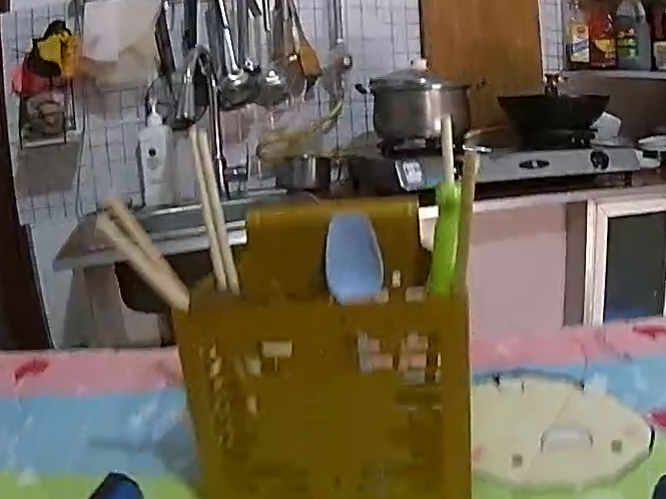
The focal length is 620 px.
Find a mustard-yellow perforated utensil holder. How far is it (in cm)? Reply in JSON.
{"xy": [327, 407], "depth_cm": 31.3}
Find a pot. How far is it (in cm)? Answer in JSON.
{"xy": [423, 101], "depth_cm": 140.9}
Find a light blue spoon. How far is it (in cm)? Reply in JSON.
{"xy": [353, 257], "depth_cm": 36.2}
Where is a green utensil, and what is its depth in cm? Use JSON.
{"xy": [448, 236], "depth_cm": 34.4}
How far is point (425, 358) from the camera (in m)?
0.304
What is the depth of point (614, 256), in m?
1.530
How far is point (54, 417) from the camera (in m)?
0.435
